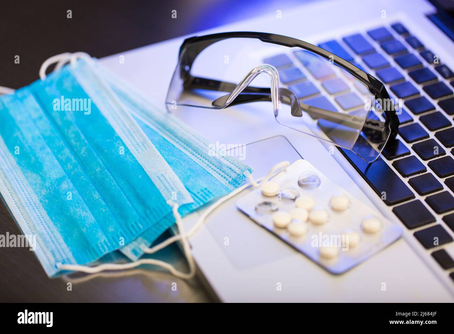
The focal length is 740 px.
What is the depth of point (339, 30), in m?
0.596
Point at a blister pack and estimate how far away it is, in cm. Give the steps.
Position in the image: (319, 218)
Opposite edges: (253, 190), (387, 245)
Size in pixels = sqrt((387 - 253)**2 + (245 - 190)**2) = 145 px
Physical size ~ 8.9 cm
Distance from the camera = focal length * physical size / size in pixels = 740 * 8.9 / 145 = 45.4 cm
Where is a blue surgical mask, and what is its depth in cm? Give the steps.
Position in the image: (175, 153)
Opposite edges: (96, 63), (209, 201)
Size in pixels = sqrt((209 - 96)**2 + (201 - 63)**2) = 178 px
Physical size ~ 12.0 cm
Distance from the camera = focal length * physical size / size in pixels = 740 * 12.0 / 178 = 49.9 cm
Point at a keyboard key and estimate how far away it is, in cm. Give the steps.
Position in the image: (380, 178)
Opposite edges: (341, 148), (408, 199)
Size in pixels = sqrt((408 - 341)**2 + (199 - 148)**2) = 84 px
Physical size ~ 5.4 cm
Distance from the camera = focal length * physical size / size in pixels = 740 * 5.4 / 84 = 47.6 cm
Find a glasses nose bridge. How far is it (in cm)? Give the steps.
Position in the image: (252, 77)
Opposite edges: (232, 91), (278, 81)
Size in pixels = sqrt((278 - 232)**2 + (91 - 81)**2) = 47 px
Physical size ~ 3.3 cm
Distance from the camera = focal length * physical size / size in pixels = 740 * 3.3 / 47 = 52.0 cm
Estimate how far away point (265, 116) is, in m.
0.533
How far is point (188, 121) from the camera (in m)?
0.534
